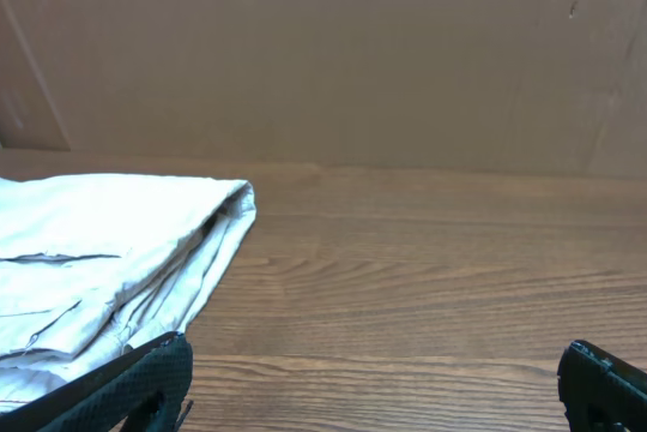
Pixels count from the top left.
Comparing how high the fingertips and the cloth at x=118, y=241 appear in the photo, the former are lower.
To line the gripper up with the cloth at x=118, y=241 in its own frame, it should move 9 in to the left and 4 in down.
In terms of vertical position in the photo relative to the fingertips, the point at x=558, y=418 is further down.
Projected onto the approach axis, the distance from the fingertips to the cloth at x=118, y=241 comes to 9 in.
